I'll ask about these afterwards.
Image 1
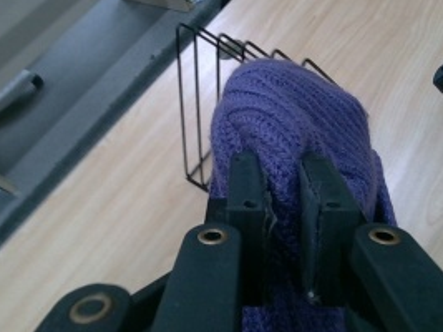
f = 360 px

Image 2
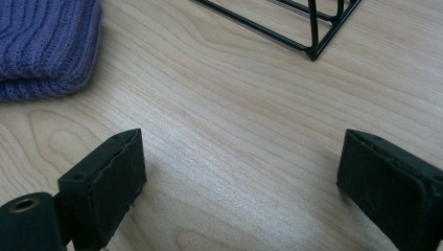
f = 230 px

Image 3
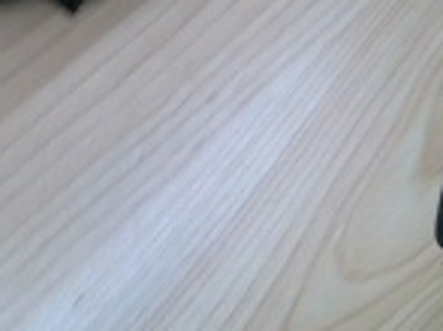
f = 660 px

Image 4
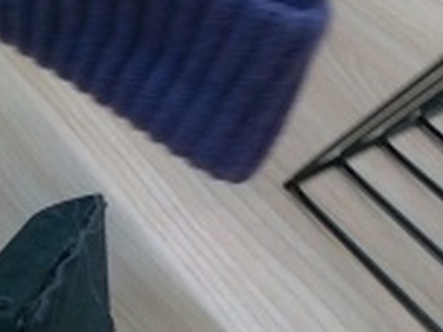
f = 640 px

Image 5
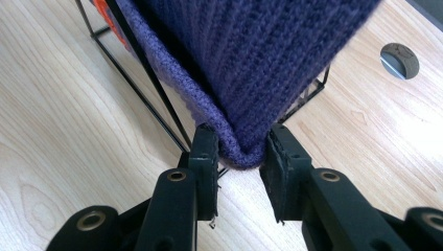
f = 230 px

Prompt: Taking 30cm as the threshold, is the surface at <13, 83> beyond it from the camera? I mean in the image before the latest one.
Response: yes

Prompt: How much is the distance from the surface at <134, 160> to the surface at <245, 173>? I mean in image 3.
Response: 3.5cm

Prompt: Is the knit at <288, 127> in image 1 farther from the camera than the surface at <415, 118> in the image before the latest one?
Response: no

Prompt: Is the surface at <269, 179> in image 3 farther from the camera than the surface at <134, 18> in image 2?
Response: yes

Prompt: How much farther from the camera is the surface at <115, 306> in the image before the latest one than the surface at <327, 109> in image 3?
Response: 3.7cm

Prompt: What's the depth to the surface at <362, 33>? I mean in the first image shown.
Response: 51.8cm

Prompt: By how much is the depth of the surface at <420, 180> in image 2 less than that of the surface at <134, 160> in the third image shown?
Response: 15.4cm

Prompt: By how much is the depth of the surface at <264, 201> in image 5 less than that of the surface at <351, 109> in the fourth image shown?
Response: 16.0cm

